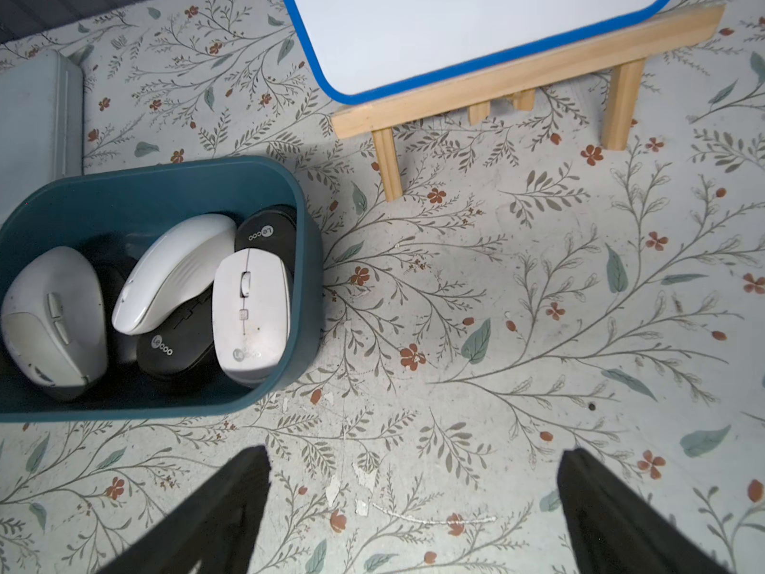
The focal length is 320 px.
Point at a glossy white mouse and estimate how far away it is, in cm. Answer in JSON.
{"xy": [53, 315], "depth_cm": 21.5}
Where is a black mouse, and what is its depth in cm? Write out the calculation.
Pixel: (177, 357)
Edge pixels: (168, 316), (211, 373)
Size in pixels = sqrt((211 - 168)^2 + (373 - 316)^2) = 71 px
Physical size ≈ 5.0 cm
Distance = focal length * physical size / size in pixels = 320 * 5.0 / 71 = 22.5 cm
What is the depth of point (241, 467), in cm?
8.1
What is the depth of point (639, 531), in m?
0.065
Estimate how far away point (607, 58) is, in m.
0.184
